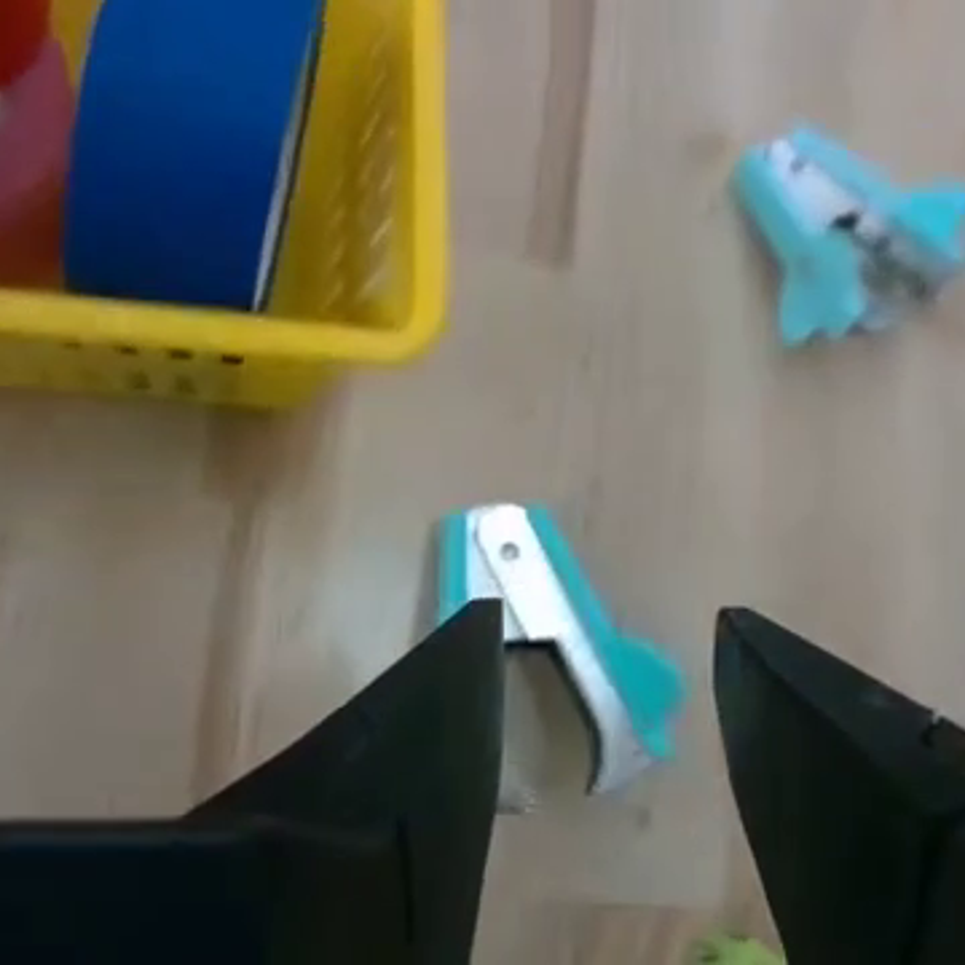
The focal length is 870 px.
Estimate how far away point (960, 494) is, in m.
0.214
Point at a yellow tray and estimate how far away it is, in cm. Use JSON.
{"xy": [341, 333], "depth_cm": 10.9}
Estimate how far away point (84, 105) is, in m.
0.108
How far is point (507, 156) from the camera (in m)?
0.194
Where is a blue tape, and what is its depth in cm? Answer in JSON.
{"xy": [191, 135], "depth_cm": 11.0}
